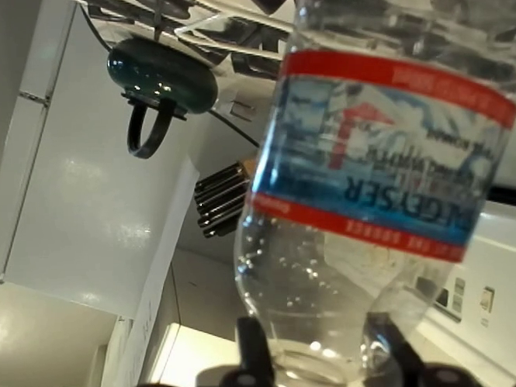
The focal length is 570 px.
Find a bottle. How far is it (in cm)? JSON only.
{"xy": [407, 67], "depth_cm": 11.9}
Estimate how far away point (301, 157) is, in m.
0.131
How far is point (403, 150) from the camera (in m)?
0.122
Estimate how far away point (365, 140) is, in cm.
12.3
